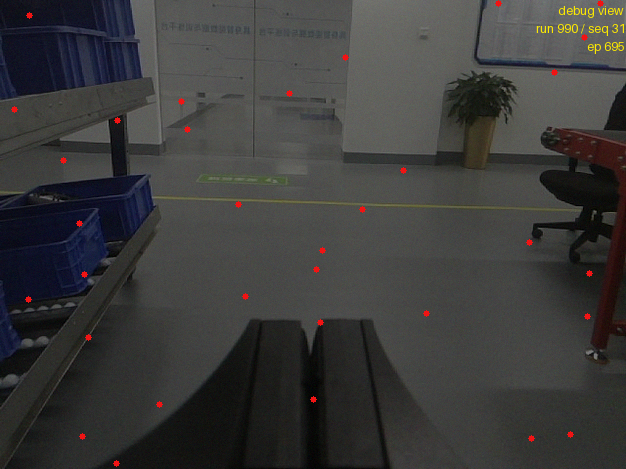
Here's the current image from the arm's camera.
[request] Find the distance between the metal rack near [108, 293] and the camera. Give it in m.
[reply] 1.42 m
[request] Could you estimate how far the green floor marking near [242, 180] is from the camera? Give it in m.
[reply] 3.99 m
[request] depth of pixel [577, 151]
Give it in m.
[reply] 1.90 m
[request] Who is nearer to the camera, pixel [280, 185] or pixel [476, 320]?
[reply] pixel [476, 320]
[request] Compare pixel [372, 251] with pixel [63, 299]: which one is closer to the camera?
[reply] pixel [63, 299]
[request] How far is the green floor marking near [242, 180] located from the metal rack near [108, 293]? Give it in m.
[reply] 2.63 m
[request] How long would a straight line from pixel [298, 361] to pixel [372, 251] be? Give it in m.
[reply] 2.56 m
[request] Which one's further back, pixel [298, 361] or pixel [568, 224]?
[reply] pixel [568, 224]
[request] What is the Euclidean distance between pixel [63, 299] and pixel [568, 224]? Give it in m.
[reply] 2.73 m
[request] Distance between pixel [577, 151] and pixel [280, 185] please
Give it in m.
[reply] 2.34 m
